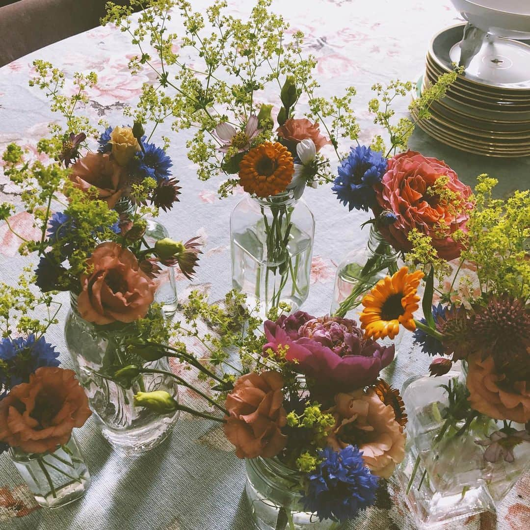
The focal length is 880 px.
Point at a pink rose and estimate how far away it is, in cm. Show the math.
Location: (422, 202)
Edges: (393, 158), (457, 256)
Span in the image = √((457 − 393)² + (256 − 158)²) = 117 px
Real span ≈ 10.3 cm
Depth = focal length × real span ÷ span in the image = 880 × 10.3 ÷ 117 = 77.5 cm
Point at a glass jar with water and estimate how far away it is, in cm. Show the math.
Location: (272, 250)
Edges: (271, 196), (273, 306)
Span in the image = √((273 − 271)² + (306 − 196)²) = 110 px
Real span ≈ 11.6 cm
Depth = focal length × real span ÷ span in the image = 880 × 11.6 ÷ 110 = 92.8 cm
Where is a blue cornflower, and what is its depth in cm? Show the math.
Location: (340, 485)
Edges: (319, 518), (361, 451)
Span in the image = √((361 − 319)² + (518 − 451)²) = 79 px
Real span ≈ 5.6 cm
Depth = focal length × real span ÷ span in the image = 880 × 5.6 ÷ 79 = 62.4 cm
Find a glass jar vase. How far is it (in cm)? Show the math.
Location: (111, 394)
Edges: (72, 296), (153, 446)
Span in the image = √((153 − 72)² + (446 − 296)²) = 170 px
Real span ≈ 15.8 cm
Depth = focal length × real span ÷ span in the image = 880 × 15.8 ÷ 170 = 81.8 cm
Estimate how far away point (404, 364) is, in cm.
91.8
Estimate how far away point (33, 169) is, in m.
0.620
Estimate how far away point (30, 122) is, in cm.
119.9
